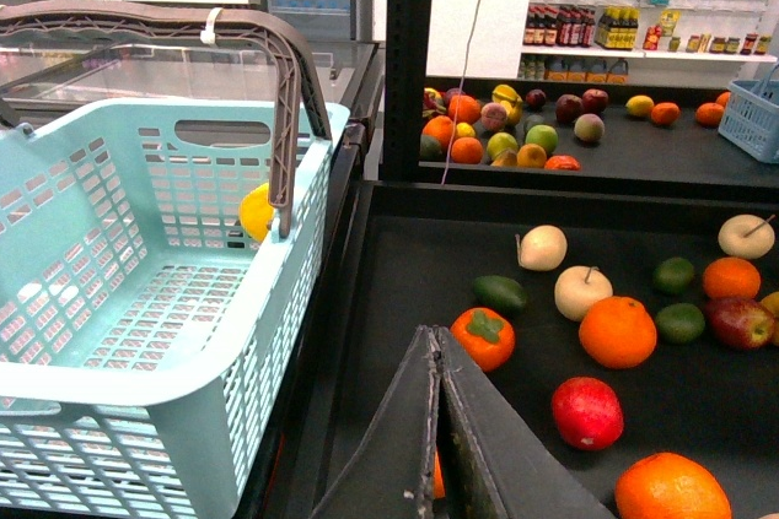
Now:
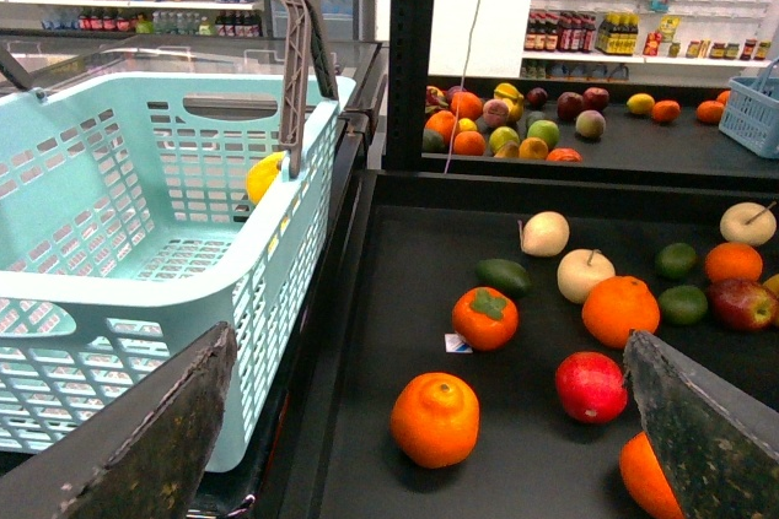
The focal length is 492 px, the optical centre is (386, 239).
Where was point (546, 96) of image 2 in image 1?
[544, 97]
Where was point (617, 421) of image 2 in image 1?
[614, 446]
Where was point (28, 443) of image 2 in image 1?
[18, 500]
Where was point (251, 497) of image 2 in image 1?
out of view
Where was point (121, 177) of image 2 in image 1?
[112, 206]
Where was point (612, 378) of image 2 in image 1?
[608, 406]
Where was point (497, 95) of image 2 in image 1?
[495, 96]
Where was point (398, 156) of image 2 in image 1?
[395, 166]
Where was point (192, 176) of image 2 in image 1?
[185, 202]
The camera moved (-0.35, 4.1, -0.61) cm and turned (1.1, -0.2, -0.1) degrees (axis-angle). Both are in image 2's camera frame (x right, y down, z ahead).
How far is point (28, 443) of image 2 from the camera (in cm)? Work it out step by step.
Match in image 1: (18, 500)
Lens distortion: small
With the camera's turn undone = (18, 500) rotated by (-1.1, 0.2, 0.1) degrees = (16, 511)
Disparity in y = 511 - 443 = 68 px
Pixels from centre = 511 - 239 = 272 px
Depth = (focal length * move down - pixels from centre * move ahead) / disparity = (492 * 4.1 - 272 * (-0.61)) / 68 = (2017.2 - (-165.92)) / 68 = 2183.12 / 68 = 32.1 cm
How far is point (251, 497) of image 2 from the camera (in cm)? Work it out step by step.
Match in image 1: out of view, so can't triangulate
Estimated depth: about 32.2 cm
